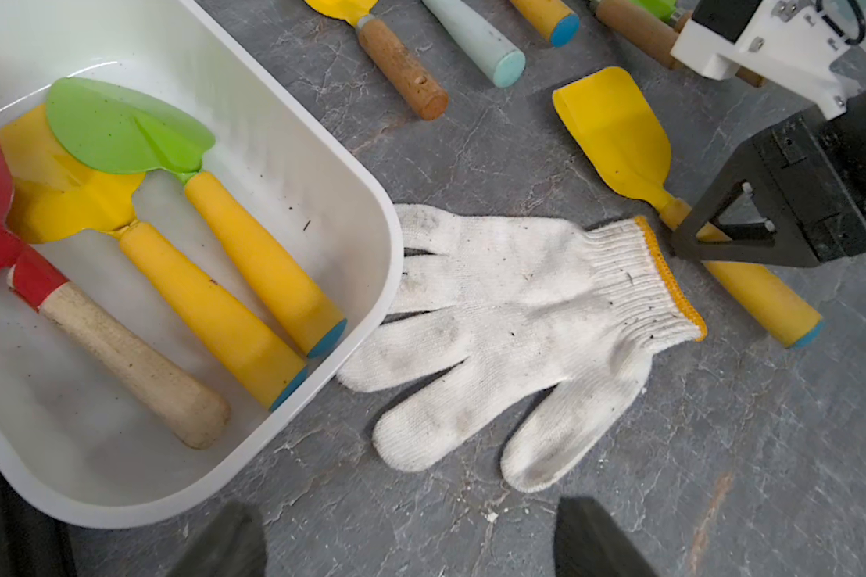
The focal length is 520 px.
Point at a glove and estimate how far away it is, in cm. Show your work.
Position in the image: (505, 309)
Edge pixels: (512, 487), (531, 217)
Apparent size = sqrt((531 - 512)^2 + (487 - 217)^2) = 271 px
Actual size ≈ 14.0 cm
Distance from the camera = focal length * actual size / apparent size = 520 * 14.0 / 271 = 26.9 cm
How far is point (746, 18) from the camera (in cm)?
27.5
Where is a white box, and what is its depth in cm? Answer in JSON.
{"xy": [133, 0], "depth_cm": 28.8}
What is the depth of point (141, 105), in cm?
28.4
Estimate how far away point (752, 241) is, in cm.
29.6
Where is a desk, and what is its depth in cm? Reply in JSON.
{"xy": [864, 431], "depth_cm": 30.3}
